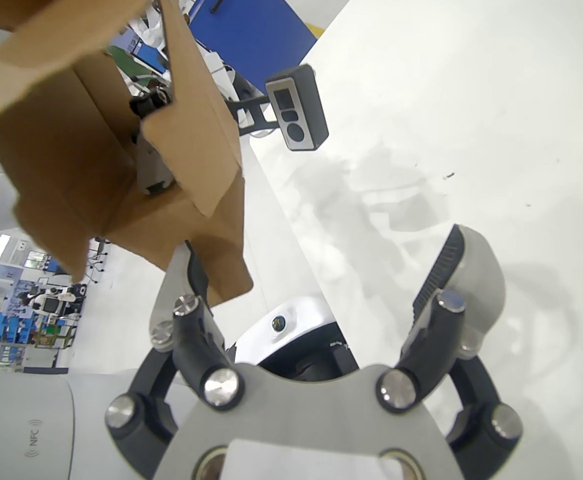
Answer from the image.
1. Report the depth value at the spot at [262, 189].
1.734 m
2. Which of the spot at [167, 469] or the carton located at [81, 147] is the shorter distance from the camera?
The spot at [167, 469]
3. Identify whichever of the spot at [104, 203] and the spot at [440, 122] lies farther from the camera.
The spot at [440, 122]
4. Estimate depth: the spot at [356, 67].
0.401 m
5. distance from camera to the spot at [542, 334]?
0.171 m
6. Looking at this photo, what's the depth of the spot at [573, 372]?
0.152 m
